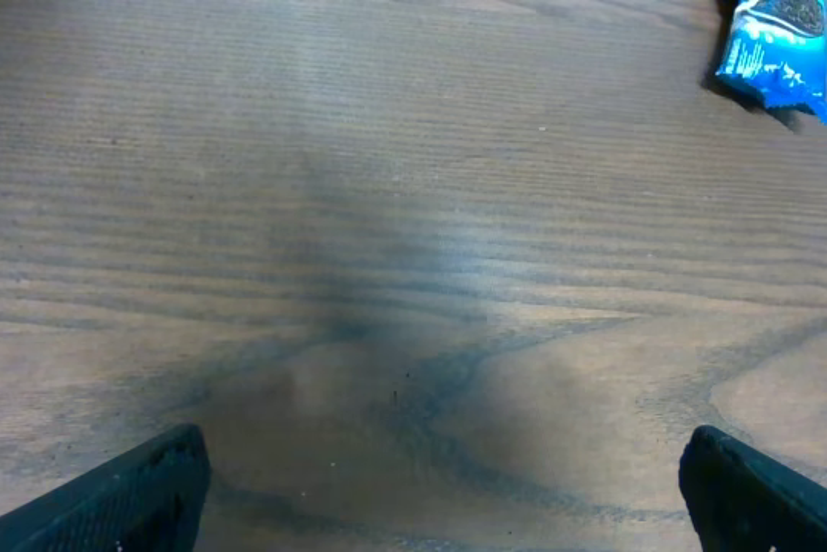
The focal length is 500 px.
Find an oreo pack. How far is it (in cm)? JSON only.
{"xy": [772, 66], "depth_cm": 26.3}
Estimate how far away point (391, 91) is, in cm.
23.7
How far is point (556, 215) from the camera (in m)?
0.222
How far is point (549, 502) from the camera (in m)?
0.171
